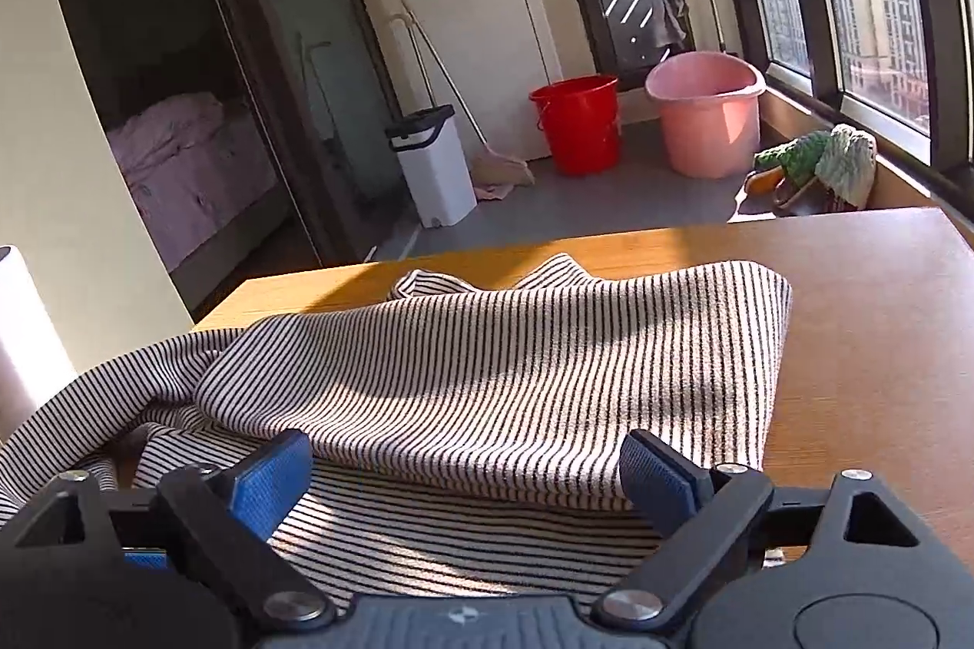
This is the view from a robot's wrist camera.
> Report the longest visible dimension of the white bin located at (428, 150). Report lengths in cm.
40.5 centimetres
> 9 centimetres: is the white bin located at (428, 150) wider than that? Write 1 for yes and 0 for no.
1
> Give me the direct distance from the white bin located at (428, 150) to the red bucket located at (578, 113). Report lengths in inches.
22.1 inches
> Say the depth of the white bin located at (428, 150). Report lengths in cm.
184.6 centimetres
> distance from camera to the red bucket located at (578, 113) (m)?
1.942 metres
